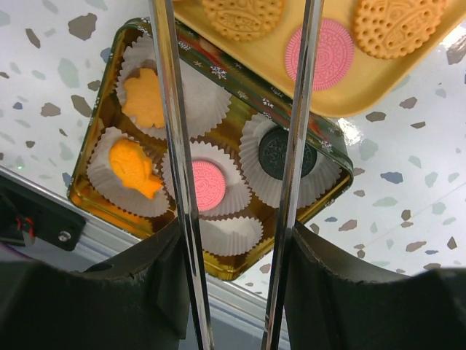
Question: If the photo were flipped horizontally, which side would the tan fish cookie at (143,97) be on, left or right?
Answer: Right

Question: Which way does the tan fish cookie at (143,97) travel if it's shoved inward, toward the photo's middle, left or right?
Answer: Right

